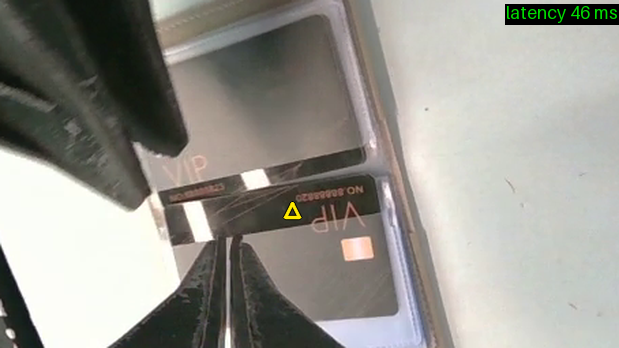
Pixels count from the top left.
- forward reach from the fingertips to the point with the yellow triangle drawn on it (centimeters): 5
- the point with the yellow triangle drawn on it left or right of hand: right
